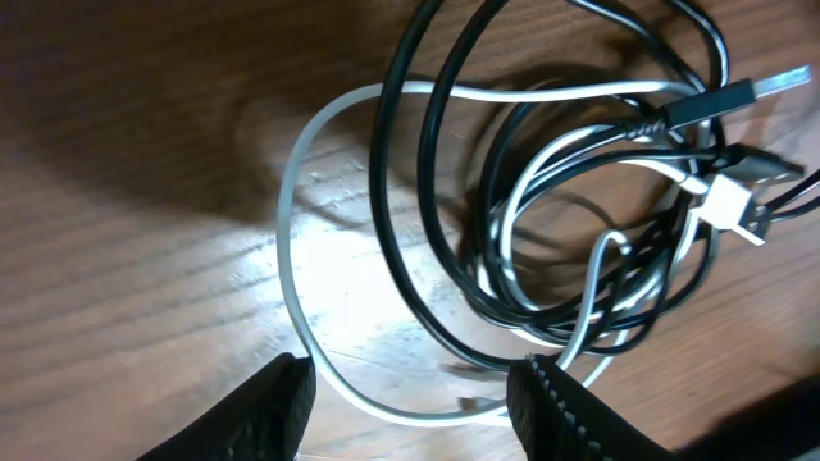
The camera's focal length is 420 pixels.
Prompt: does the small USB plug at [730, 210] fall within 3 inches of gripper tips
Return JSON.
Response: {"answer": false}

